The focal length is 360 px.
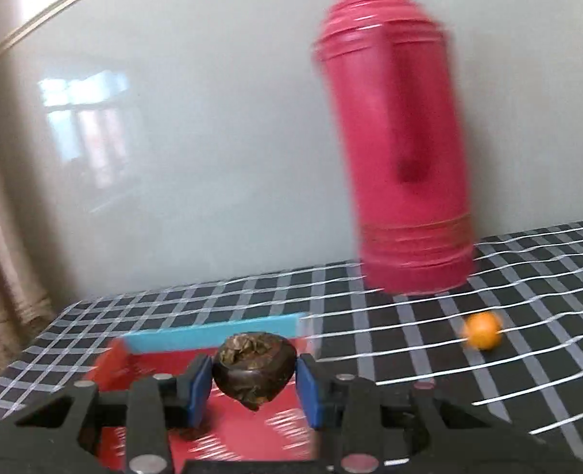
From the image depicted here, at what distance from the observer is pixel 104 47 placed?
0.453 meters

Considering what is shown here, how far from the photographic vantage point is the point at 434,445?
0.200 ft

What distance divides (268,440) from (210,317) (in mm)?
213

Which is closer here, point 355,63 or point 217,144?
point 355,63

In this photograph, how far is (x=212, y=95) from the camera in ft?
1.534

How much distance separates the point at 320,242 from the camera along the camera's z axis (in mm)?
510

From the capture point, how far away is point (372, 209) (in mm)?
369

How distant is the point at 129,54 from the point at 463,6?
1.625 feet

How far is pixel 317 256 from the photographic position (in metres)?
0.515

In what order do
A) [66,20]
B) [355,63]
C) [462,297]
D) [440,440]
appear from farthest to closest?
[66,20]
[462,297]
[355,63]
[440,440]

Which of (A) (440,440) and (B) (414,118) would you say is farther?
(B) (414,118)

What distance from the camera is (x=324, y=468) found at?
5.6 centimetres

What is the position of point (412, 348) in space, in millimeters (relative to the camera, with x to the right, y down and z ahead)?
(104, 91, 280)

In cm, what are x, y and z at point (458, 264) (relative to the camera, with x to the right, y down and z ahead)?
(18.1, 2.5, 35.7)

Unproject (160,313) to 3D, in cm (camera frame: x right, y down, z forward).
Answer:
(-17.0, 9.9, 43.9)

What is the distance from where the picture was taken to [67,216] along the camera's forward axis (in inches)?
21.17

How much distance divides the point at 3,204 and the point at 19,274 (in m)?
0.129

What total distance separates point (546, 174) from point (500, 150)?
0.307ft

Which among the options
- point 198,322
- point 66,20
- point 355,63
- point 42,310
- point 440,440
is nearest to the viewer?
point 440,440

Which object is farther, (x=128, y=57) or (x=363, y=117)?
(x=128, y=57)

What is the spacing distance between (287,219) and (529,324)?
1.123 feet

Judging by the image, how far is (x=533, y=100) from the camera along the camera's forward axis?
41.9 centimetres

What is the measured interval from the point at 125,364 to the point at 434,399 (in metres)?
0.273
